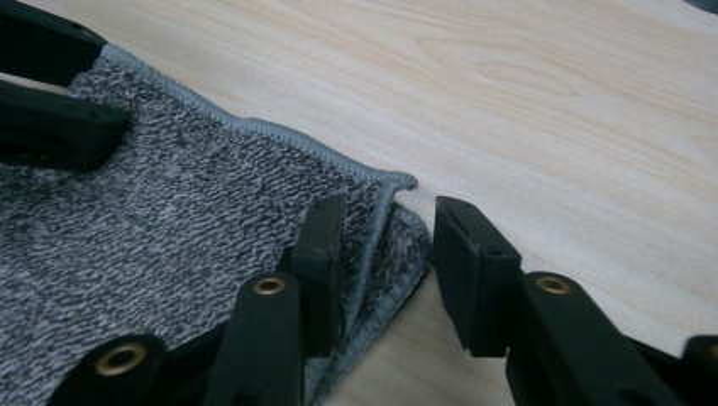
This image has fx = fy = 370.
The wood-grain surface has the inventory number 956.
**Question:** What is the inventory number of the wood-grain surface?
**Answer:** The inventory number of the wood-grain surface is 956.

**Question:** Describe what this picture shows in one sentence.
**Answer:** Black gripper fingers are positioned around the corner of a speckled grey cloth with a stitched edge, lying on a pale wood-grain surface.

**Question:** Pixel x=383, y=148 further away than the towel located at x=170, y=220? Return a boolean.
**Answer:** True

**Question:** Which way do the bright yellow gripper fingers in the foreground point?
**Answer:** They're black, not yellow, and point upward.

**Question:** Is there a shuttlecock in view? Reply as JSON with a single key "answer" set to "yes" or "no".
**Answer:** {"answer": "no"}

